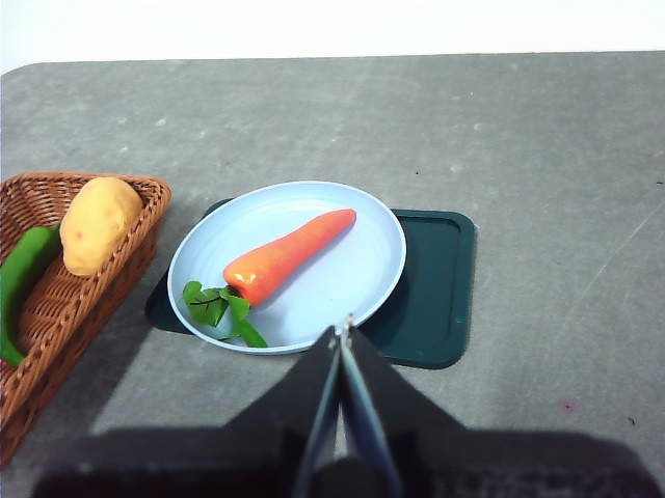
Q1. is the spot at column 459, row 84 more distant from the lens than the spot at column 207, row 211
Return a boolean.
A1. True

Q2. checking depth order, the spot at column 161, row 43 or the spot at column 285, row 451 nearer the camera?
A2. The spot at column 285, row 451.

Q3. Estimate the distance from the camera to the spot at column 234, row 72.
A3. Roughly 76.3 cm.

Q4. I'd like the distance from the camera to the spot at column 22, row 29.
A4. Roughly 86.2 cm.

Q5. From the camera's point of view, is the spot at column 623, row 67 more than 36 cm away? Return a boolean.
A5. True

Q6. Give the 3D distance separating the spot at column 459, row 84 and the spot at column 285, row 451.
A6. Roughly 65.4 cm.

